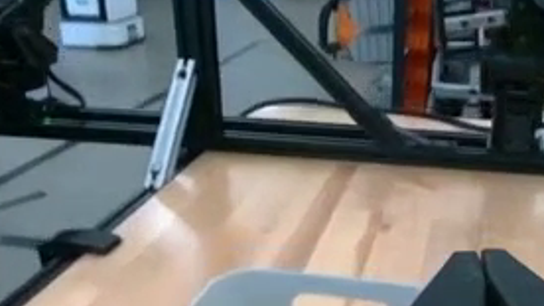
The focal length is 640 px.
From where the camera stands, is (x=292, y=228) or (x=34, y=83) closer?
(x=292, y=228)

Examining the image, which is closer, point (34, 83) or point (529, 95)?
point (529, 95)

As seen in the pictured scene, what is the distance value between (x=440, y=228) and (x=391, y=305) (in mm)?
242

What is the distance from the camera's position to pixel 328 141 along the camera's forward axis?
76.2cm

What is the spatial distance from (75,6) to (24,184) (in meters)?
1.50

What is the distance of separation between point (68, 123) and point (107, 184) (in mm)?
2221

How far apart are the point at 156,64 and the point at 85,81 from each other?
0.42 meters

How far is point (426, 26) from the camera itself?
270.4 centimetres

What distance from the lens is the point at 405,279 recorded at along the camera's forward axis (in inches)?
19.69

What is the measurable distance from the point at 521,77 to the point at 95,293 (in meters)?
0.45

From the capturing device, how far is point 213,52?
2.522 ft

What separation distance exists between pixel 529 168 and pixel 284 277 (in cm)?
42.3

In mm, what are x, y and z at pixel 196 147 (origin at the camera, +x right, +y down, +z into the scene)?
(-84, -7, 788)

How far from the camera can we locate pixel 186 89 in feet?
2.44

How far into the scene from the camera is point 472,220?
0.59 metres

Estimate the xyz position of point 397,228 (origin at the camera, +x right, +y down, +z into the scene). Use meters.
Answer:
(0.116, 0.069, 0.581)

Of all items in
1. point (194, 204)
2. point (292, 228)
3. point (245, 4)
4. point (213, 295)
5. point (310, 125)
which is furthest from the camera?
point (310, 125)

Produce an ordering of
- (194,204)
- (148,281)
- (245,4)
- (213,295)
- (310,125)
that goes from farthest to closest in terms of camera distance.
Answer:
(310,125) > (245,4) > (194,204) > (148,281) > (213,295)

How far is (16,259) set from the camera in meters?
2.45

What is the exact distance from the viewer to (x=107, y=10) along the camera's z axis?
415.8cm

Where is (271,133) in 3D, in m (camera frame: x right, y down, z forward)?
(0.003, -0.024, 0.811)

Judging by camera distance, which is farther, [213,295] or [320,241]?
[320,241]

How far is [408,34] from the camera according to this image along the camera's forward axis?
274.3 cm
